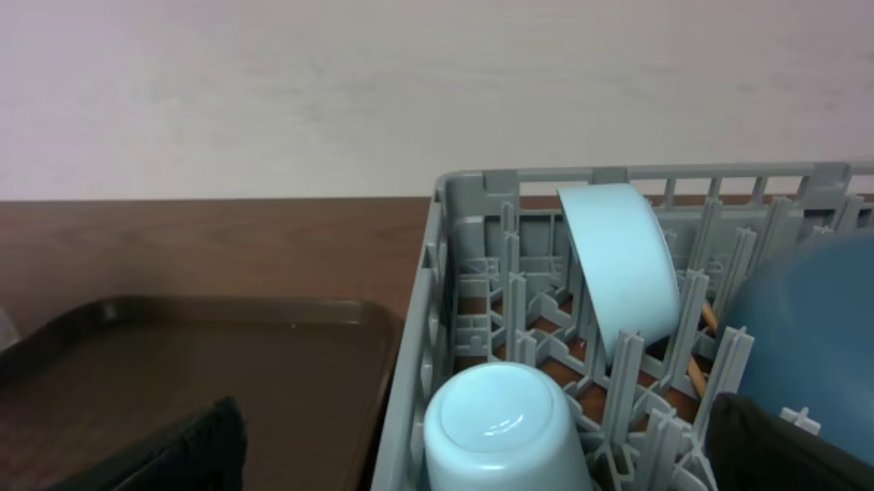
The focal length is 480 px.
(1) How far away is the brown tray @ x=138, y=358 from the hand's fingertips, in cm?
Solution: 37.1 centimetres
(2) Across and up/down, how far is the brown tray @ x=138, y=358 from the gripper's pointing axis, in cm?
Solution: left by 25.4 centimetres, then down by 14.8 centimetres
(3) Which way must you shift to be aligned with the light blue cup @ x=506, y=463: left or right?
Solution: right
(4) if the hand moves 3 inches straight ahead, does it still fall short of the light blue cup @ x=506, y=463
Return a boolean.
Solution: false
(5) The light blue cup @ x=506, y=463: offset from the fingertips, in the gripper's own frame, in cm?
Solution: right by 1.4 centimetres, then down by 5.7 centimetres, then forward by 4.5 centimetres
